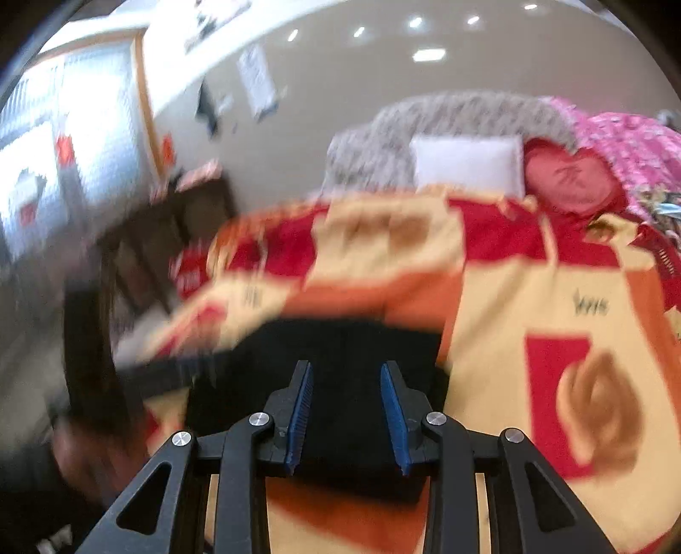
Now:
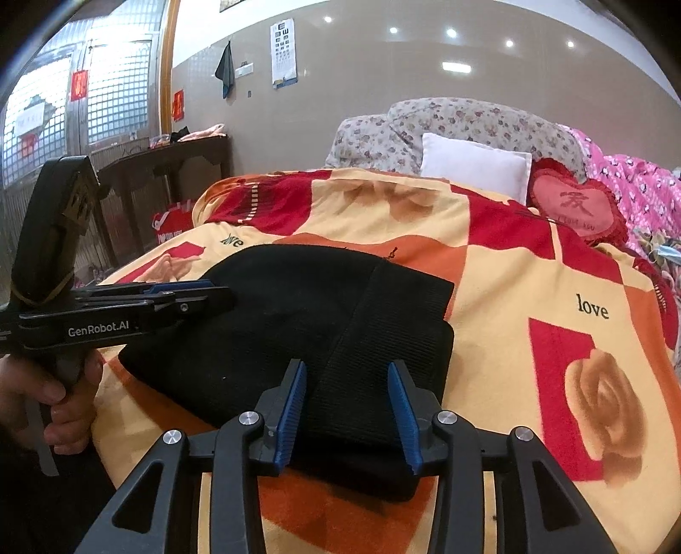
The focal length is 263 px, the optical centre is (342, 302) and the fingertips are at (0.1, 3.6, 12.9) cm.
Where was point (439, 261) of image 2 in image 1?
[437, 294]
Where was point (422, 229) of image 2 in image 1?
[419, 260]
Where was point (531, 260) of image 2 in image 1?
[526, 267]
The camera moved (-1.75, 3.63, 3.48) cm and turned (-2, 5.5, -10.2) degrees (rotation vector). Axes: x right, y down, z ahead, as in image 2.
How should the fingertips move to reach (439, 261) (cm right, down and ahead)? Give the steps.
Match in image 1: (437, 294)
Lens distortion: too large to triangulate
Depth ≈ 26.8 cm
Right of the camera ≈ 10.4 cm
Down from the camera ≈ -4.5 cm
From the fingertips = (right, down, depth) - fingertips = (10.4, -4.5, 26.8) - (0.1, 3.6, 12.9) = (10.3, -8.1, 13.9) cm
Between the fingers? no
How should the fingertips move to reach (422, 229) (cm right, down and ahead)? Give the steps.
Match in image 1: (419, 260)
Lens distortion: too large to triangulate
Depth ≈ 31.0 cm
Right of the camera ≈ 10.0 cm
Down from the camera ≈ -9.2 cm
From the fingertips = (right, down, depth) - fingertips = (10.0, -9.2, 31.0) - (0.1, 3.6, 12.9) = (9.9, -12.8, 18.1) cm
Between the fingers? no
